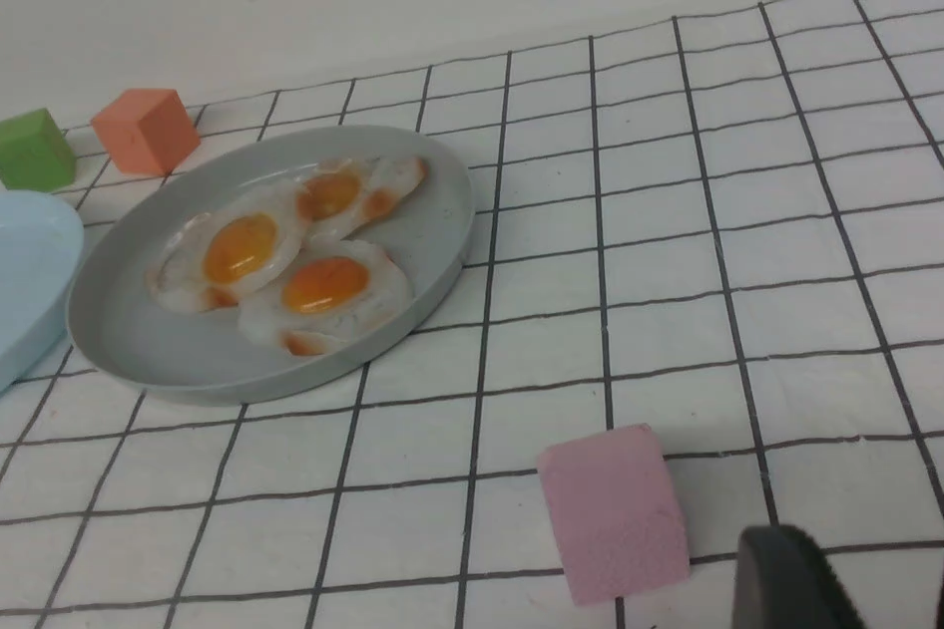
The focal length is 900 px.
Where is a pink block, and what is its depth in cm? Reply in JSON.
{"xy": [618, 513], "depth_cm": 24.7}
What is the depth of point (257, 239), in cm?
41.5
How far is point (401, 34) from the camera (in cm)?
55.7
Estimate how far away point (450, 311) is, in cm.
37.7
